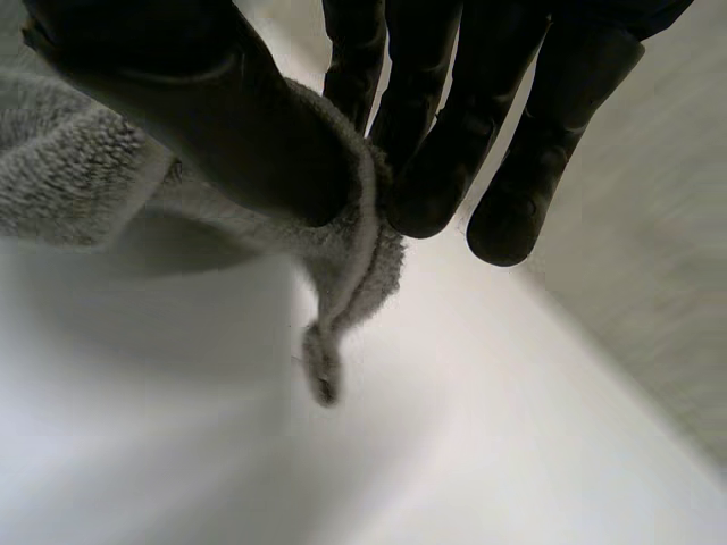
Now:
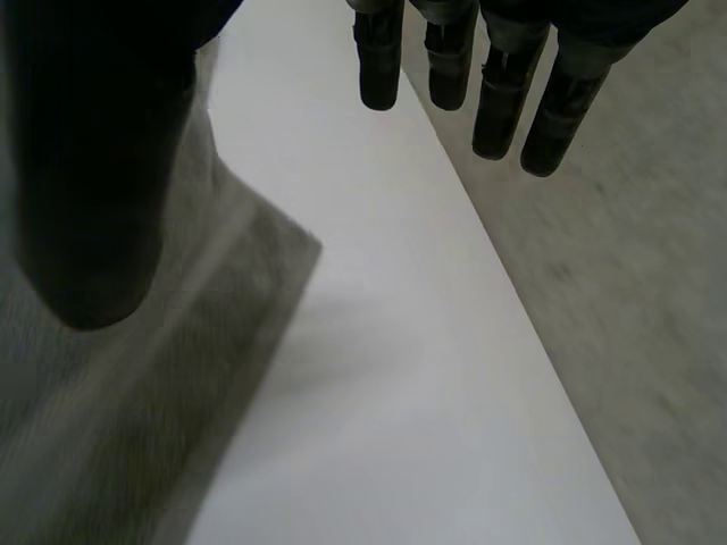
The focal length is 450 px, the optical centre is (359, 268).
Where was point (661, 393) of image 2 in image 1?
[650, 302]
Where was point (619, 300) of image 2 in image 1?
[585, 232]
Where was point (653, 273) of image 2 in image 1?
[605, 197]
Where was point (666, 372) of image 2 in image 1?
[648, 282]
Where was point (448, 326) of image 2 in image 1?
[443, 295]
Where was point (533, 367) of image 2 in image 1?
[530, 317]
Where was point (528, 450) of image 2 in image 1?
[555, 388]
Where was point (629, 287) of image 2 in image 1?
[590, 217]
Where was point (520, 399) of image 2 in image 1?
[530, 346]
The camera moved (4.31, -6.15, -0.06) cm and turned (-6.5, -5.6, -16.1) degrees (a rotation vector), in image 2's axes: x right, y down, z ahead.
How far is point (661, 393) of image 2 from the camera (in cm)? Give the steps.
Match in image 1: (650, 302)
Lens distortion: small
Corrected for the turn = (650, 302) rotated by (6.5, 5.6, 16.1) degrees = (696, 342)
Parallax in y = 342 − 393 = -51 px
Pixels from centre = 342 − 268 = 74 px
Depth = (focal length × move down − pixels from centre × move ahead) ÷ parallax = (450 × (-6.15) − 74 × (-0.06)) ÷ (-51) = (-2767.5 − (-4.44)) ÷ (-51) = -2763.06 ÷ (-51) = 54.2 cm
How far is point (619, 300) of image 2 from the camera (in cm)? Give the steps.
Match in image 1: (585, 232)
Lens distortion: small
Corrected for the turn = (585, 232) rotated by (6.5, 5.6, 16.1) degrees = (653, 252)
Parallax in y = 252 − 300 = -48 px
Pixels from centre = 252 − 268 = -16 px
Depth = (focal length × move down − pixels from centre × move ahead) ÷ parallax = (450 × (-6.15) − (-16) × (-0.06)) ÷ (-48) = (-2767.5 − 0.96) ÷ (-48) = -2768.46 ÷ (-48) = 57.7 cm
